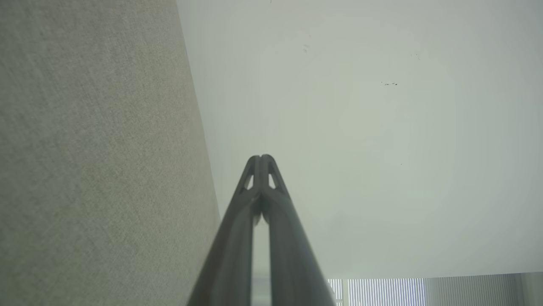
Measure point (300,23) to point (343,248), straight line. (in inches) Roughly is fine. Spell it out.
thirty-six inches
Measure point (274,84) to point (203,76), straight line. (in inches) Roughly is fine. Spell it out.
eight inches
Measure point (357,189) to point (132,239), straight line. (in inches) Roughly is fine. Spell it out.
thirty-one inches
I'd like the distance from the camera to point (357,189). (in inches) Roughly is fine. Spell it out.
thirty-two inches
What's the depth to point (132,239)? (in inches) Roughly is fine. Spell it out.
eight inches
